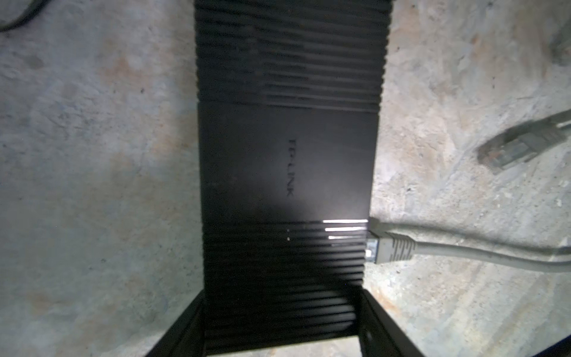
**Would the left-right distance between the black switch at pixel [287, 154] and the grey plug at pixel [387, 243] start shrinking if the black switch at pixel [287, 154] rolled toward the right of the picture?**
yes

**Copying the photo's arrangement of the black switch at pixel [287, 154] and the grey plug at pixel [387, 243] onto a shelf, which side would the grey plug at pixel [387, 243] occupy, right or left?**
right

